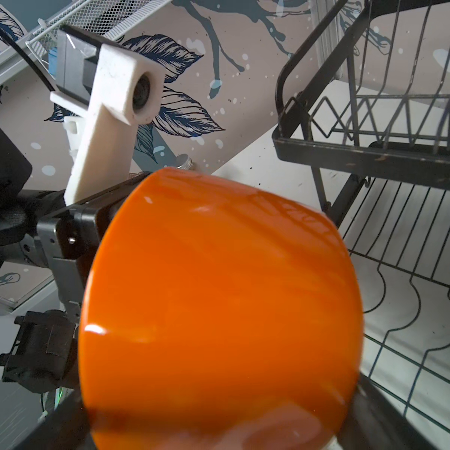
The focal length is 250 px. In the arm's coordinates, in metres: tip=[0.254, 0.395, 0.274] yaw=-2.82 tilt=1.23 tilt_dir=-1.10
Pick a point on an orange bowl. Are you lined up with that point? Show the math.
Orange bowl: pixel (221, 338)
Spot straight below the gripper: (222, 365)
Gap right in the picture ≈ 0.013 m
Gap up in the picture ≈ -0.002 m
Picture right, in the arm's axes = (cos(yaw), sin(yaw)) = (cos(-2.82), sin(-2.82)) = (-0.949, -0.316)
Picture up, in the arm's axes = (-sin(yaw), cos(yaw)) = (0.316, -0.949)
Move = gap right · picture right + gap up · picture up = 0.013 · (-0.949, -0.316) + (-0.002) · (0.316, -0.949) = (-0.013, -0.002) m
New position = tip + move = (0.254, 0.395) + (-0.013, -0.002) = (0.241, 0.393) m
Length of the move = √((-0.013)² + (-0.002)²) = 0.013 m
Lined up (within 0.02 m)? 0.013 < 0.02, so yes
